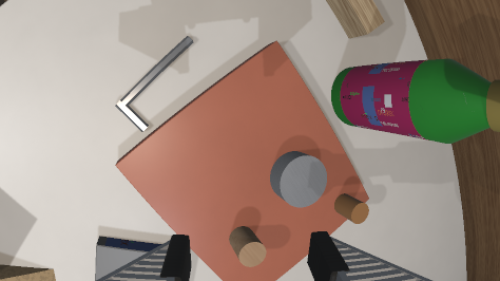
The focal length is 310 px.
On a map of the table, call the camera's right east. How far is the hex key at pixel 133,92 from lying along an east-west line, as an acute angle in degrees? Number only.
43

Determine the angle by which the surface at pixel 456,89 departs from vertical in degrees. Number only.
25

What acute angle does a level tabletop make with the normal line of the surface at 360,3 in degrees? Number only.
90

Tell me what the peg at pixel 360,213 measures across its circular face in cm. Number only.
1.9

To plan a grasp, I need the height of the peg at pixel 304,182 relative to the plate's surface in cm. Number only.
2.0

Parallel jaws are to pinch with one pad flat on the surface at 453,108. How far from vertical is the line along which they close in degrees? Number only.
65

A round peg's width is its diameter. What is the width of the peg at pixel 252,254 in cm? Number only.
2.1

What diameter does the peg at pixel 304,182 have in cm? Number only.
4.1

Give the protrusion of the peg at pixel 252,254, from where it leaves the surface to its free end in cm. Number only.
3.0

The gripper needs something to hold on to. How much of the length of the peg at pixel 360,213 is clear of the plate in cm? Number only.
2.7

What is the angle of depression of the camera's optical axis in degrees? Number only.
71

